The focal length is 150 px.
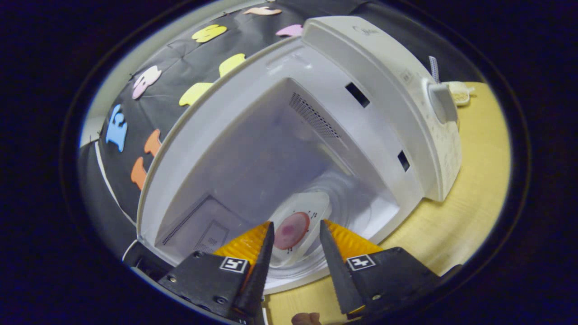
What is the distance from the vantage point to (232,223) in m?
0.328

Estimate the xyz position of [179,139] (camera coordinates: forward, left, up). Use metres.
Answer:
(0.078, 0.078, 0.021)

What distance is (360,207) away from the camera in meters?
0.164

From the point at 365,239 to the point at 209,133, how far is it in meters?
0.146

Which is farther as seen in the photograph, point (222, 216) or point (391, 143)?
point (222, 216)

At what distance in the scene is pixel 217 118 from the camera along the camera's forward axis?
8.0 centimetres

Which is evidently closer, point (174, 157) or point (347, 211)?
point (174, 157)

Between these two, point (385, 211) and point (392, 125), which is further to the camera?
point (385, 211)

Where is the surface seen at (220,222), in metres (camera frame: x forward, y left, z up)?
(0.299, 0.172, -0.157)

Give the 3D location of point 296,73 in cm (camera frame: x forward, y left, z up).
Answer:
(8.1, -0.4, 7.2)

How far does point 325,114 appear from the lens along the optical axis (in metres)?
0.097

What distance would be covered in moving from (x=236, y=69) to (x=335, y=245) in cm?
15.6

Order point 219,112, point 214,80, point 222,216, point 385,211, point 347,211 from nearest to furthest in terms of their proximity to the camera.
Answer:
point 219,112 < point 385,211 < point 347,211 < point 222,216 < point 214,80

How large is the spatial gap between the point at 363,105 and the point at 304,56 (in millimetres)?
62

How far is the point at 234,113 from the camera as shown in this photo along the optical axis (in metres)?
0.081

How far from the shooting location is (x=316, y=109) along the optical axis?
0.103m

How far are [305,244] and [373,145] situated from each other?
156 millimetres

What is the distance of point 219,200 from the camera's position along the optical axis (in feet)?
1.083

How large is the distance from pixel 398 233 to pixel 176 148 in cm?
25.3

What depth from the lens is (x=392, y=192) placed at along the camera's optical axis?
111 millimetres

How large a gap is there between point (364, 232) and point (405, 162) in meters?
0.095

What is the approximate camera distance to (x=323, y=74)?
3.25 inches

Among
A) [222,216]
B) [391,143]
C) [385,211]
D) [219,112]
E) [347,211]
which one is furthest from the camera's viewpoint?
[222,216]
